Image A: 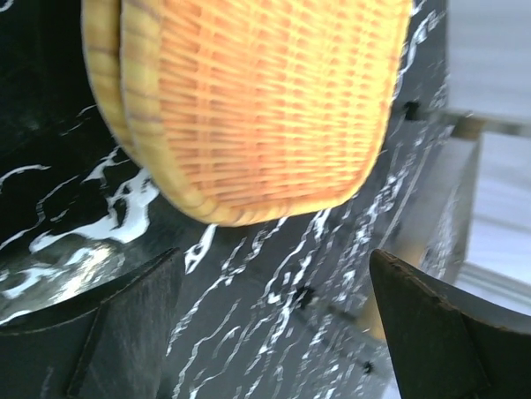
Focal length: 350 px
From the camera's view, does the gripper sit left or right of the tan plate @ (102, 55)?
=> right
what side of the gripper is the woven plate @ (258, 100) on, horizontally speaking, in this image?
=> left
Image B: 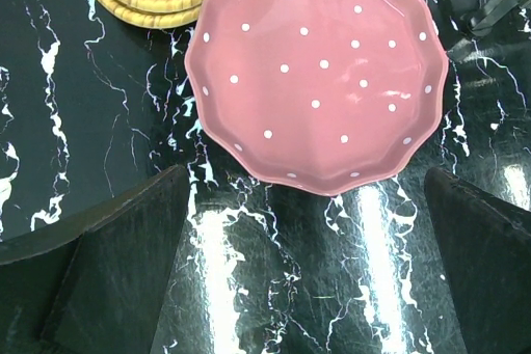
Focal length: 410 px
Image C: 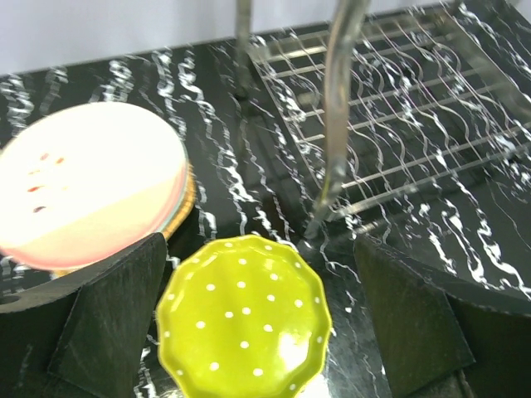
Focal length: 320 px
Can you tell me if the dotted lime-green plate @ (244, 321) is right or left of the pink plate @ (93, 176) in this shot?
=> right
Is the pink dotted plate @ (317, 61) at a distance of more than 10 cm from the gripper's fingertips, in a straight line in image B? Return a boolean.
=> True
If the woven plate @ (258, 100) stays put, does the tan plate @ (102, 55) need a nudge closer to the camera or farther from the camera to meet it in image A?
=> farther
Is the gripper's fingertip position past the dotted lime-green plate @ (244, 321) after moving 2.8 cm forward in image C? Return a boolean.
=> False
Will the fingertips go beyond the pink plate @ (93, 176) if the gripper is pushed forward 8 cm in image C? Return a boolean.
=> False
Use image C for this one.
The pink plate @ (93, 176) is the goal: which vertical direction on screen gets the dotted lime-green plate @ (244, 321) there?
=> up
